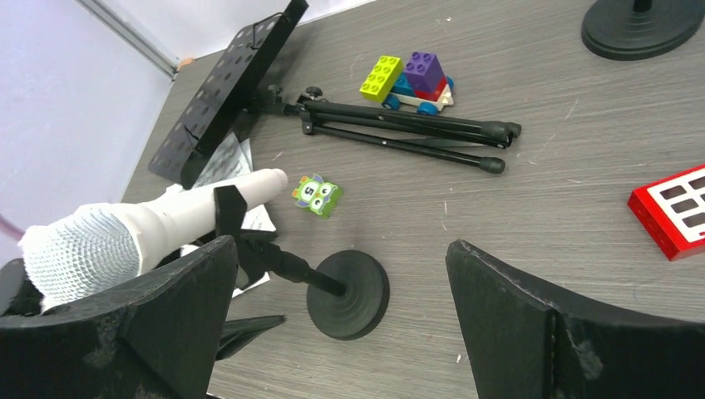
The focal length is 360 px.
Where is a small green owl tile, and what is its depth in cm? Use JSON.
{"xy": [317, 194], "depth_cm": 51.6}
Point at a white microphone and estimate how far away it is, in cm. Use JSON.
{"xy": [106, 244], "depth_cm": 17.2}
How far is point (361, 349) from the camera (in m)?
0.412
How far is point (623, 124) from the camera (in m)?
0.384
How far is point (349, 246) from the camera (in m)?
0.477
